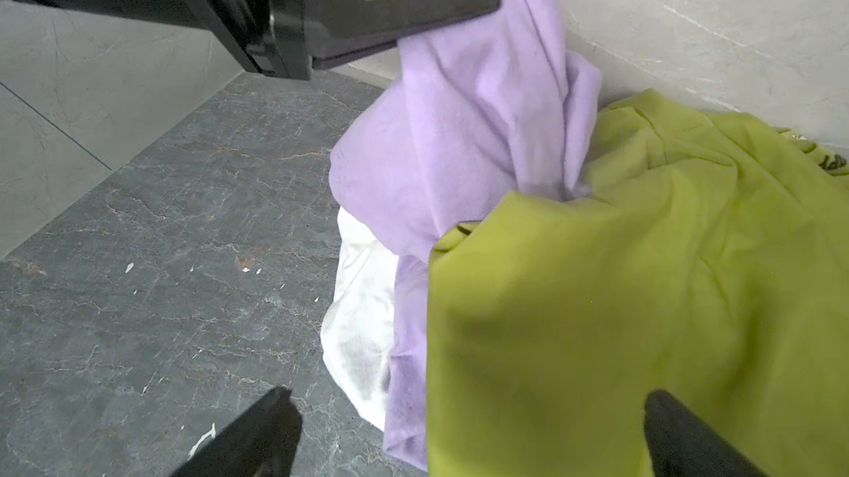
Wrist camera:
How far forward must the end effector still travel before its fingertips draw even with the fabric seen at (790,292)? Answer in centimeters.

9.7 cm forward.

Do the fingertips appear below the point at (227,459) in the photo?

No.

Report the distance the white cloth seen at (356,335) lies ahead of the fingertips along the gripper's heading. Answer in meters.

0.134 m from the fingertips.

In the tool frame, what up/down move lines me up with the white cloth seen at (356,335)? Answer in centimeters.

The gripper should go 11.5 cm down.

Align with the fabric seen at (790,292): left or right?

The fabric seen at (790,292)? right.

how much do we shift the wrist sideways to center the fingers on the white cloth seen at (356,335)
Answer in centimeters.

8.2 cm to the left, approximately.

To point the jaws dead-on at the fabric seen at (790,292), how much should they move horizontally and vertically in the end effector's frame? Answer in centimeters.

You'd move 18.6 cm to the right and 4.9 cm down.

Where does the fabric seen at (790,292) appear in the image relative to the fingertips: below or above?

In the image, the fabric seen at (790,292) is above the fingertips.

